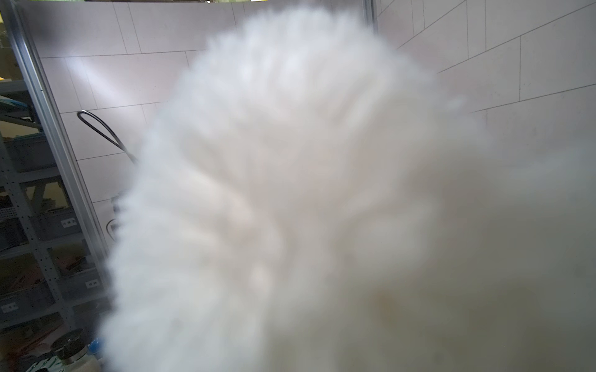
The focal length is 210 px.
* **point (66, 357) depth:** 513 mm
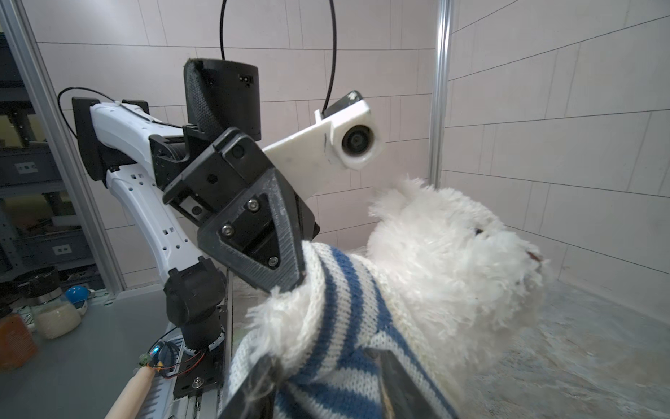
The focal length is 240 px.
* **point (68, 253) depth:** 1425 mm
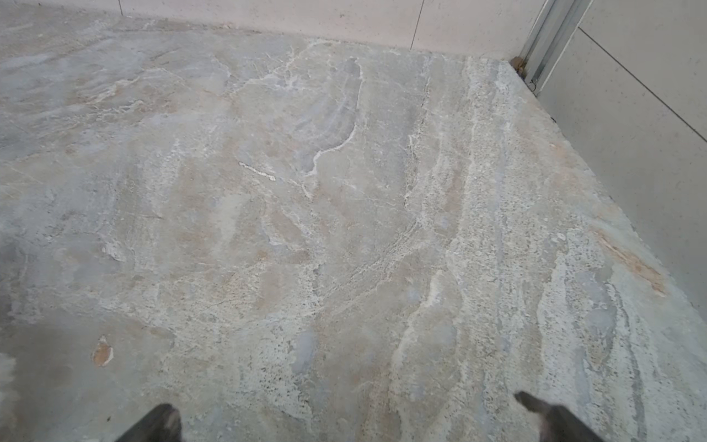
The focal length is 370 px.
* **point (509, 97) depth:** 373 mm
